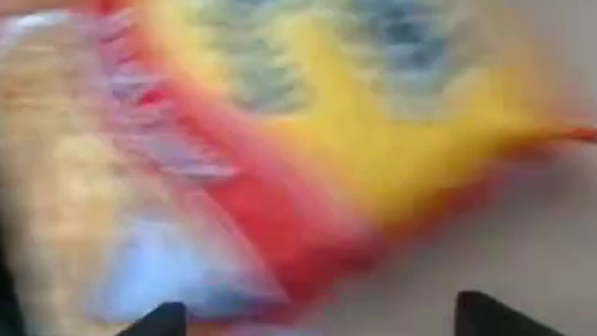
point (554, 320) distance to camera:
10.2 cm.
farther one between point (481, 132) and point (76, 229):
Point (76, 229).
camera range to point (243, 329):
12.1 cm.
point (466, 104) depth estimate:
10.9 cm.
lens-to-point (566, 151) distance:
10.7 cm.
distance from camera to point (17, 124):
17.4 cm.
